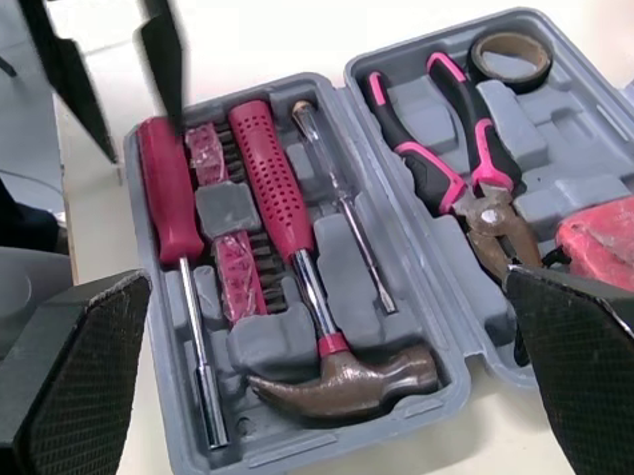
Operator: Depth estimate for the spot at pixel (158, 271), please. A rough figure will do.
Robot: 25 cm.
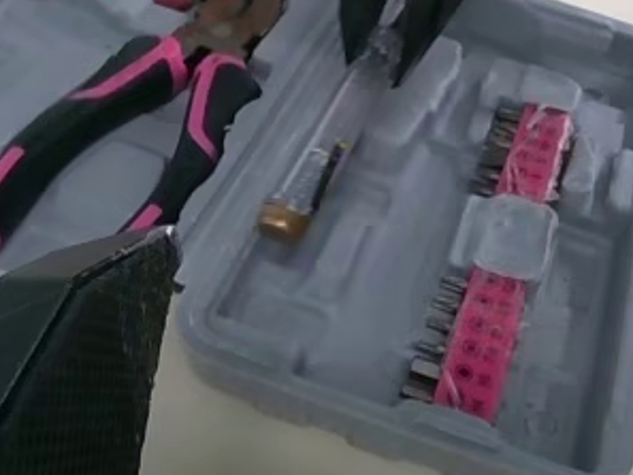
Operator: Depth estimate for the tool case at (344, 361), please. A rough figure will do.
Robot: 22 cm.
